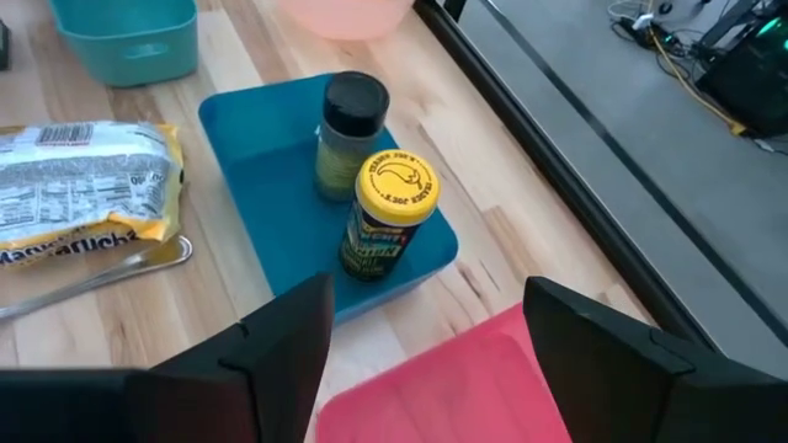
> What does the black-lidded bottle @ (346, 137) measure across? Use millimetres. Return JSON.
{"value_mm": 43}
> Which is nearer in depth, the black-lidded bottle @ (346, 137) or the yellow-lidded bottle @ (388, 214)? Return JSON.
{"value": "yellow-lidded bottle"}
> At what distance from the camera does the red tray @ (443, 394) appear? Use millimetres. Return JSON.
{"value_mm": 291}
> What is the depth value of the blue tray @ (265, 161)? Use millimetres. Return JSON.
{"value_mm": 351}
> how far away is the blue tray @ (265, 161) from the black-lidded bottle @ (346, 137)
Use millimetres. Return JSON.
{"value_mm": 110}
